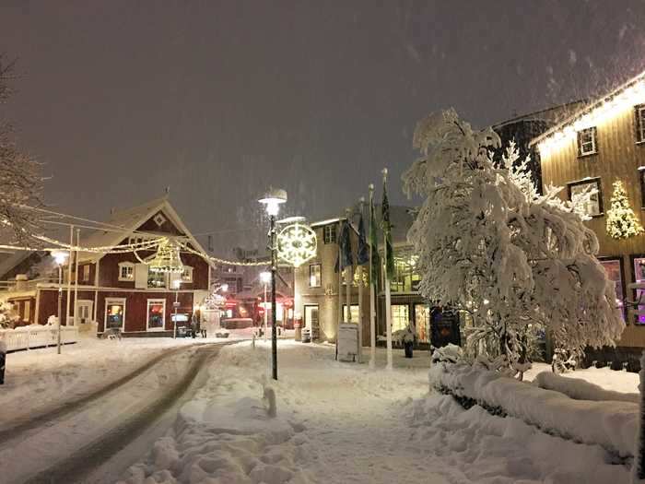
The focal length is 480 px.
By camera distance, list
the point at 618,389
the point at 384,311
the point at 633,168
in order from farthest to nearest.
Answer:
1. the point at 384,311
2. the point at 633,168
3. the point at 618,389

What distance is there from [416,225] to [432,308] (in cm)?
910

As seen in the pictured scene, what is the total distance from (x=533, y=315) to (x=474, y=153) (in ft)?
13.2

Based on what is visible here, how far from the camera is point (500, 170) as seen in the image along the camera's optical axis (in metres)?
11.2

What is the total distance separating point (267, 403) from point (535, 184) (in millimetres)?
16367

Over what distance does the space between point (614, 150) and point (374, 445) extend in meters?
16.3

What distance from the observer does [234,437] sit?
25.2 ft

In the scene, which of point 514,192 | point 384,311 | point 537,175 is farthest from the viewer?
point 384,311

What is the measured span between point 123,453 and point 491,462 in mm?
5901

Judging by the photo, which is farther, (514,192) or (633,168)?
(633,168)

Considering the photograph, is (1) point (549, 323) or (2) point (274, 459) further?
(1) point (549, 323)

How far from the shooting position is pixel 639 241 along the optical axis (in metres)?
17.5

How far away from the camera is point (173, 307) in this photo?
1681 inches

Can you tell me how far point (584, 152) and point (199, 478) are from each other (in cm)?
1925

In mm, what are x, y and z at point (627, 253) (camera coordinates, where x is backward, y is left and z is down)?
(-17750, -11274, 443)

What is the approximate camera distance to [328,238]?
1367 inches

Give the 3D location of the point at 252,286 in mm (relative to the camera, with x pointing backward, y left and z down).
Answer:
(-78312, 11363, 7224)

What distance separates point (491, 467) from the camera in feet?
21.2

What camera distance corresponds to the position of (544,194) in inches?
797

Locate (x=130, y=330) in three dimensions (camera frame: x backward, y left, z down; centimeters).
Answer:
(-4006, 1605, 739)

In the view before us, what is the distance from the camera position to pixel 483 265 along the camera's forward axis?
11172mm

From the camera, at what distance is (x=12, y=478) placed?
270 inches
